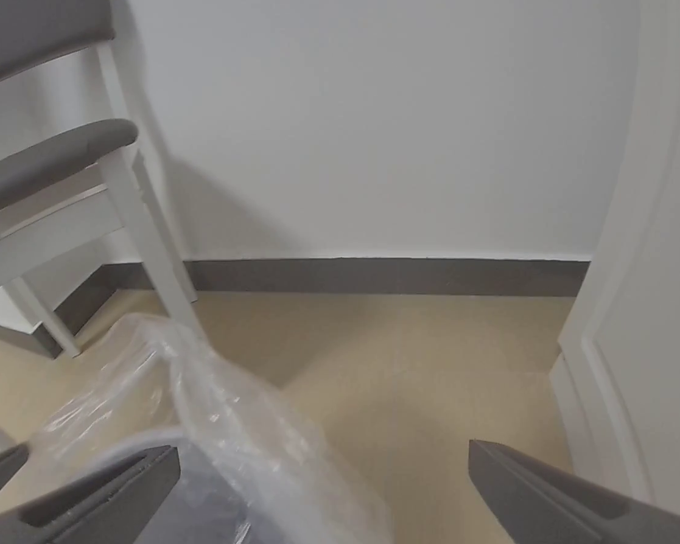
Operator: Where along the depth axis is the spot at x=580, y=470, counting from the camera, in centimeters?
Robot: About 31.1 cm from the camera.
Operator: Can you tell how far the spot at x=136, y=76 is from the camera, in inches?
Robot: Maybe 18.5 in.
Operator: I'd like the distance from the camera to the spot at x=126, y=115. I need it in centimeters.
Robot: I'd say 46.9 cm.
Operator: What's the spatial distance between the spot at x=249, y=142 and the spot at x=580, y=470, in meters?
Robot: Best guess: 0.720 m.
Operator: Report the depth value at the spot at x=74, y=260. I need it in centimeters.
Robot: That's 66.4 cm.
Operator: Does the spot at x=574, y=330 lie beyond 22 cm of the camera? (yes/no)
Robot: Yes.
